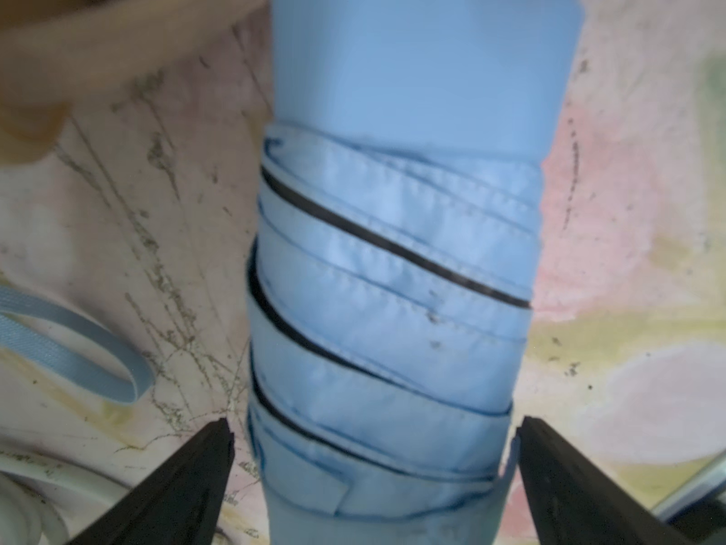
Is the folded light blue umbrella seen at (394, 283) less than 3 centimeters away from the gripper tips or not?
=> No
